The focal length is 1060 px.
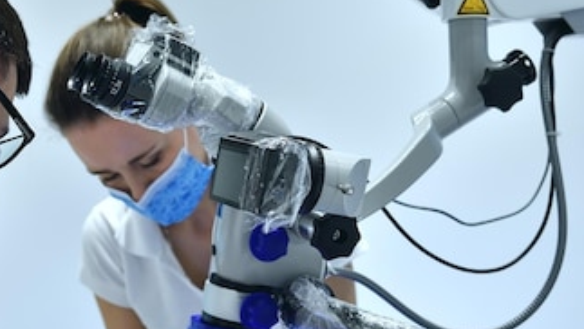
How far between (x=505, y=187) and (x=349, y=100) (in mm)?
445

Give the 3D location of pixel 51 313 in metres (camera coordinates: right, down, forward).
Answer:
(-0.54, 0.34, 2.38)

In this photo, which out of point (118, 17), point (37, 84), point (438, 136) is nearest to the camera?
point (438, 136)

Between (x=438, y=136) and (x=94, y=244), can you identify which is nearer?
(x=438, y=136)

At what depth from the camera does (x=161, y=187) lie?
168 centimetres

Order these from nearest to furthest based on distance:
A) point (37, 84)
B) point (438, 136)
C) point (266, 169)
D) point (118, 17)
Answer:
point (266, 169) → point (438, 136) → point (118, 17) → point (37, 84)

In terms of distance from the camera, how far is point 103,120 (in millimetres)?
1655

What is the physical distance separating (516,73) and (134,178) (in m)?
0.77

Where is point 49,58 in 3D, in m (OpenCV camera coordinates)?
(-0.55, -0.24, 2.40)

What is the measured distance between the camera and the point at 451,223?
8.58ft

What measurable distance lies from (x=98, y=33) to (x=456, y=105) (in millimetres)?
723

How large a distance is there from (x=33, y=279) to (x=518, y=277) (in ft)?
3.83

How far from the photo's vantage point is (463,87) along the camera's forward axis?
1122 millimetres

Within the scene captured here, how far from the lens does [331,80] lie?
2.53 meters

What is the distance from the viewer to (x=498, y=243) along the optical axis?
261 centimetres

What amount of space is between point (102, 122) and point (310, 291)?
0.78 metres

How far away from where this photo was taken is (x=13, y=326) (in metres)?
2.35

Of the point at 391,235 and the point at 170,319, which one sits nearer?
the point at 170,319

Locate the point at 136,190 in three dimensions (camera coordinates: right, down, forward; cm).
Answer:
(-25, 4, 170)

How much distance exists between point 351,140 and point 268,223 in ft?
5.31

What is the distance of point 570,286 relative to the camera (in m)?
2.70

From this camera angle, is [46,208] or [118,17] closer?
[118,17]

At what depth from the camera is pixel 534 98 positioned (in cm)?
267
